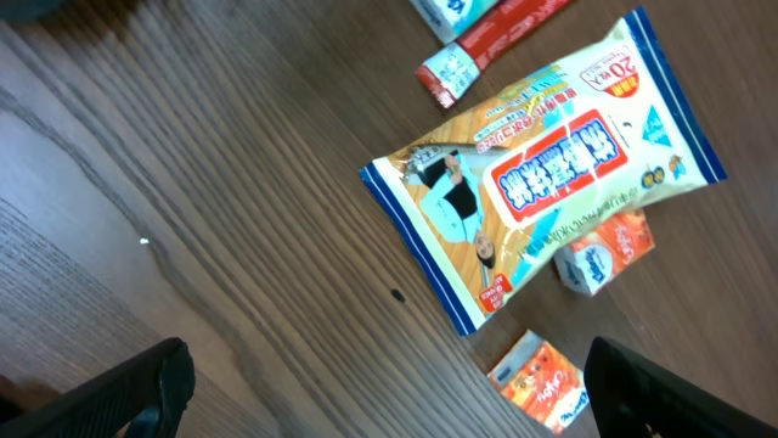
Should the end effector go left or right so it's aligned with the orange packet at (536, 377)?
right

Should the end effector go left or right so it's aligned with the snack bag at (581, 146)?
right

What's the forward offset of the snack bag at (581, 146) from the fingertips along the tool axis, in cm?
about 18.3 centimetres

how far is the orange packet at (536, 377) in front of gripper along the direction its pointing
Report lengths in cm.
about 14.1 centimetres

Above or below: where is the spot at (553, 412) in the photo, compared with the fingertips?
below

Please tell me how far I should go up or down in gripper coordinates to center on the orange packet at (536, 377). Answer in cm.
down 16.3 centimetres

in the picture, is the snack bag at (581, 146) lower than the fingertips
no

